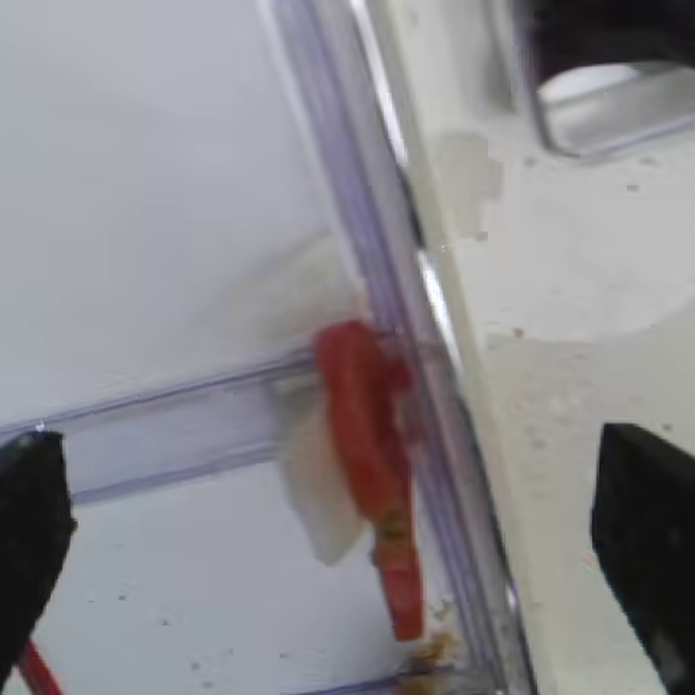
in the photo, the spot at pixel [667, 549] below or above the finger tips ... Below.
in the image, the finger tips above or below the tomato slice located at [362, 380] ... Below.
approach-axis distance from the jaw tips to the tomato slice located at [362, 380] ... 5.3 cm.
